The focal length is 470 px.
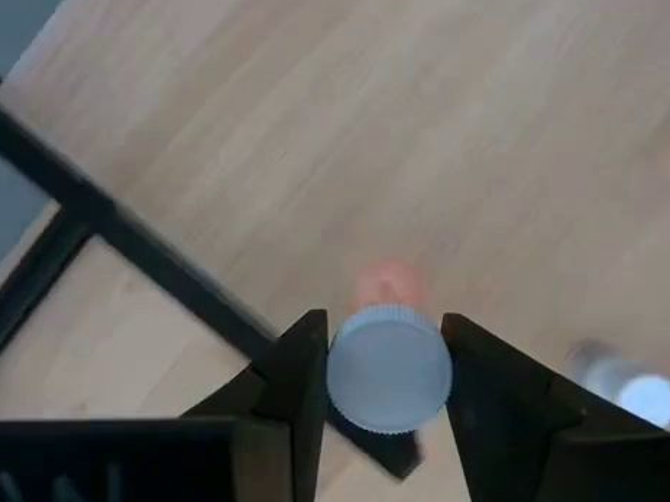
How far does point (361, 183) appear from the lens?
0.552 ft

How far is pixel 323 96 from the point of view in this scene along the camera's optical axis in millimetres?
168

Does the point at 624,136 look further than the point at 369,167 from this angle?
Yes

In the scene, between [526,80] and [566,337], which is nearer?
[526,80]

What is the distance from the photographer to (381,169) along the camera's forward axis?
16.8cm

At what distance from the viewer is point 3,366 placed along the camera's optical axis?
13.01 inches

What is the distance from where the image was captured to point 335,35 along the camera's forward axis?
0.545 ft

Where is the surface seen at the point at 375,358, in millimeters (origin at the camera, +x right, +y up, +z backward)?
(8, -21, -90)

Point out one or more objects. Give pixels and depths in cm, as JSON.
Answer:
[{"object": "pink white-capped bottle", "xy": [387, 362], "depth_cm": 9.0}]

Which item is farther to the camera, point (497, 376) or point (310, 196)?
point (310, 196)

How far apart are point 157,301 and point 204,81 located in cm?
19.7

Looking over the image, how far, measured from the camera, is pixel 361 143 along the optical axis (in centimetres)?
16.8

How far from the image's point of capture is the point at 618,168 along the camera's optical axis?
0.306 metres

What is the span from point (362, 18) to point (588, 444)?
0.156 metres

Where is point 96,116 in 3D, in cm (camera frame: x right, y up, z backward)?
(-8.6, 4.9, -17.1)

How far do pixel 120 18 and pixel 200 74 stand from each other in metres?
0.035

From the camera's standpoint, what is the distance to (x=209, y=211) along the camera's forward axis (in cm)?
17.1

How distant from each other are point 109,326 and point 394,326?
29.2 cm
